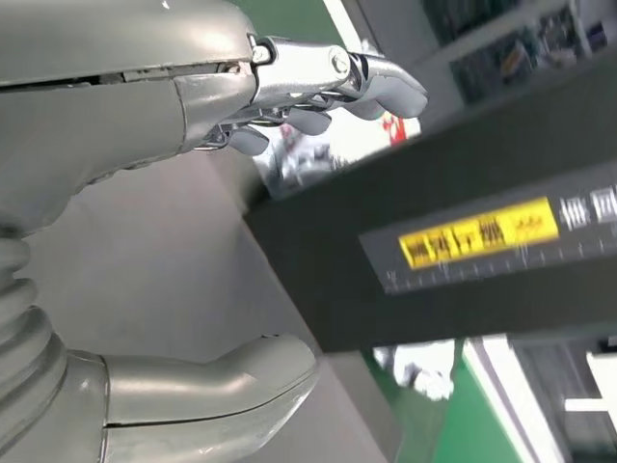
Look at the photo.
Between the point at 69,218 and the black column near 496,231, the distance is 0.251 m.
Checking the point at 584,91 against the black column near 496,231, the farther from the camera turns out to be the black column near 496,231.
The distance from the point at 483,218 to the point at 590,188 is 0.057 m.
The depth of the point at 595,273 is 0.233 m.
